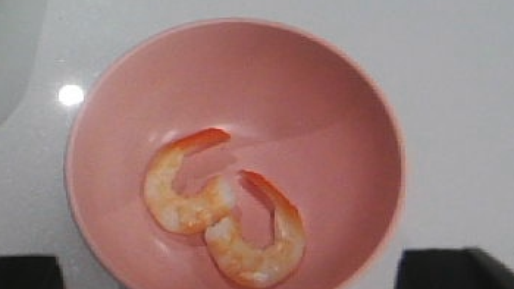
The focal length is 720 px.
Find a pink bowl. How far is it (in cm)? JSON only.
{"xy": [309, 121], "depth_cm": 33.5}
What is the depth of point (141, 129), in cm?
32.8
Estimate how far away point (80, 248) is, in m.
0.332
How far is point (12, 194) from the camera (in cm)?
34.5
